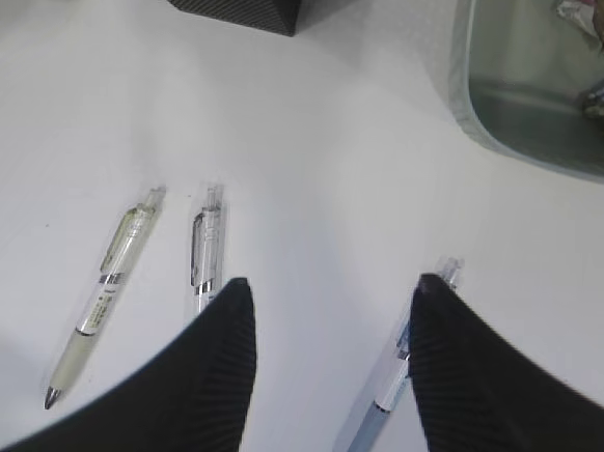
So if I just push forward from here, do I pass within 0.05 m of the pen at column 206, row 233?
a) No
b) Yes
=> a)
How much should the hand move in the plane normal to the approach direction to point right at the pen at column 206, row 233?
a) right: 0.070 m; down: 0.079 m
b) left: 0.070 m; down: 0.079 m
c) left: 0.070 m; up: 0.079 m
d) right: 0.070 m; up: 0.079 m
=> b)
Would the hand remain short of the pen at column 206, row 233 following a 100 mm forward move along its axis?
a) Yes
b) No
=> a)
